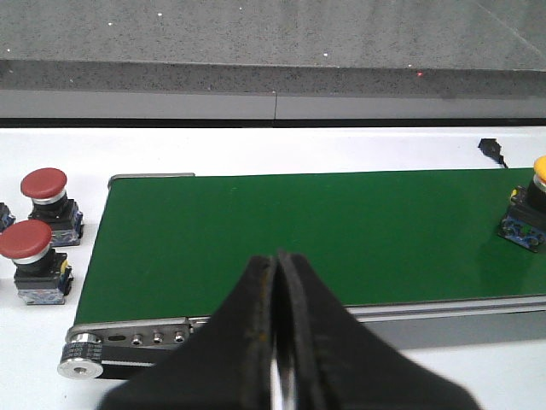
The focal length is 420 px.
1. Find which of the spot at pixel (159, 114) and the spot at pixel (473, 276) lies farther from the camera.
the spot at pixel (159, 114)
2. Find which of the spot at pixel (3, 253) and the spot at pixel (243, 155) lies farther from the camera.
the spot at pixel (243, 155)
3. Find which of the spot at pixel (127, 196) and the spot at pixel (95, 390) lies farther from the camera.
the spot at pixel (127, 196)
